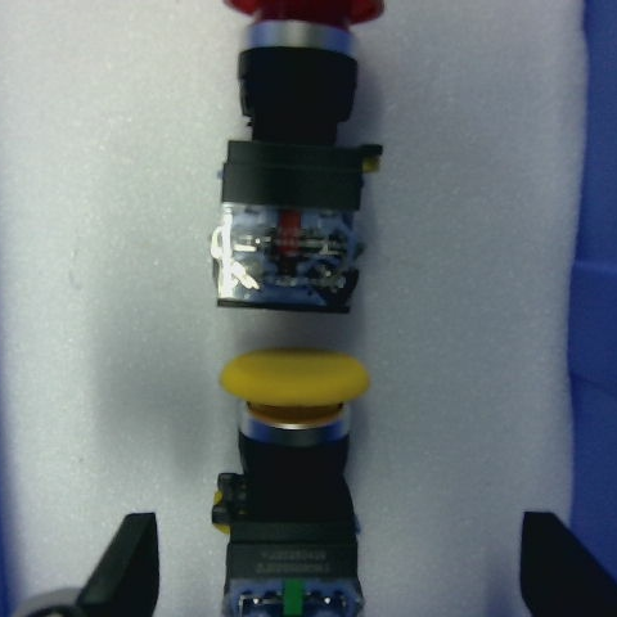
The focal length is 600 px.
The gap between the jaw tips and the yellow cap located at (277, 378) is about 0.04 m.
